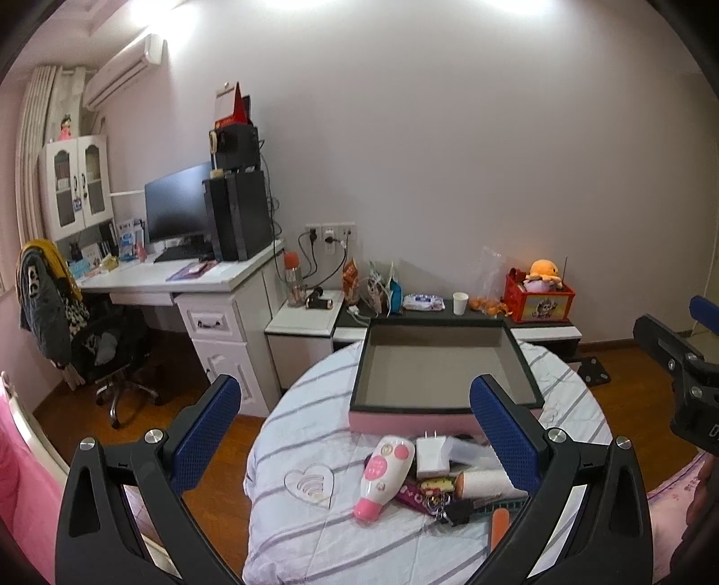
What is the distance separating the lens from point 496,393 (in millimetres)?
89

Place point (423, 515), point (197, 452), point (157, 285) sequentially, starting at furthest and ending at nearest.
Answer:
point (157, 285) → point (423, 515) → point (197, 452)

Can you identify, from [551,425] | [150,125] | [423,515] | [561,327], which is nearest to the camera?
[423,515]

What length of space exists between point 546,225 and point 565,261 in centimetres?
23.5

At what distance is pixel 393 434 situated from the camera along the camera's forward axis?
1.144ft

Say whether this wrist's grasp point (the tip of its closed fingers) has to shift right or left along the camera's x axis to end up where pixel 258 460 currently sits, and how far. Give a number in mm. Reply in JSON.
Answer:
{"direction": "left", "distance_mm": 131}

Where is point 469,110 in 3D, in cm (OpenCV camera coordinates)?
(51.7, -82.0, 94.2)

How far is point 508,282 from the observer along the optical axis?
1.190 metres

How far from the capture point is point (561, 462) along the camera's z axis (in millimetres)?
49

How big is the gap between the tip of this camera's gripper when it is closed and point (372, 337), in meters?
0.415

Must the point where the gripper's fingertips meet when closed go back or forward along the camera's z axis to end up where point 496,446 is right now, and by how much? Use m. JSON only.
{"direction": "back", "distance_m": 0.052}

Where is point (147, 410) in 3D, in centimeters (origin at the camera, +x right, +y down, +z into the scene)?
(-117.8, 65.3, 116.6)

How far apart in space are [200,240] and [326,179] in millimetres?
741

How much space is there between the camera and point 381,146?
109.1 cm

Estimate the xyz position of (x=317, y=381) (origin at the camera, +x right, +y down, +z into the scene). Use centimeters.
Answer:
(-6.0, 14.7, 45.9)

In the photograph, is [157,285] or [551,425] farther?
[157,285]

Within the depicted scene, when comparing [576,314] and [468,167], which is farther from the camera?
[576,314]

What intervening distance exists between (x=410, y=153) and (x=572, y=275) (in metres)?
1.056

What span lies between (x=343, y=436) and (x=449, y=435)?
149 mm

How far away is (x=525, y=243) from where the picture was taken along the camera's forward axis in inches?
44.76

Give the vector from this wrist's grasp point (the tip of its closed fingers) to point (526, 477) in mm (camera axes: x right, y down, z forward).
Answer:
(52, 20, -73)

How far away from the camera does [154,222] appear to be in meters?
1.236

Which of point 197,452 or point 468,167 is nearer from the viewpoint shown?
point 197,452

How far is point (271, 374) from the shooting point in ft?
3.919

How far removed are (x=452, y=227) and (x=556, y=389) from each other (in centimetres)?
95.1

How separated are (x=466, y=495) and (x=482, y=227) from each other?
1171mm

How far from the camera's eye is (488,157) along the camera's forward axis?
3.334 feet
